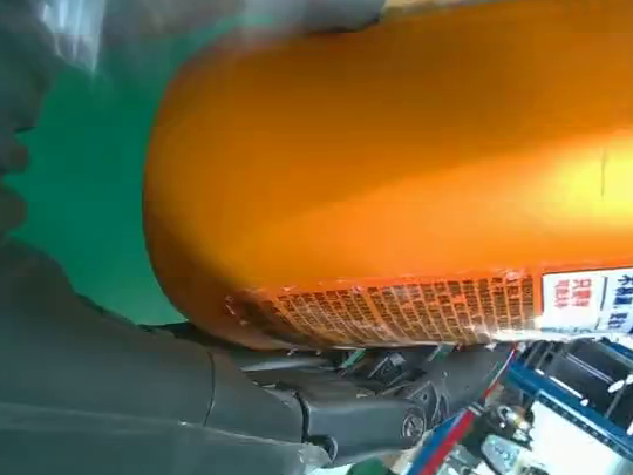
Query: Please tell me the depth of the spot at [487, 428] as seen from the camera.
Result: 3.61 m
Query: Please tell me the depth of the spot at [461, 474] as seen from the camera.
Result: 3.64 m
Query: Checking: how far is the spot at [461, 474] from the spot at [477, 443]?
Result: 0.26 m
Query: Depth of the spot at [506, 453] from the viewer?
Result: 3.52 m
Query: Give me the depth of the spot at [477, 443].
Result: 3.65 m
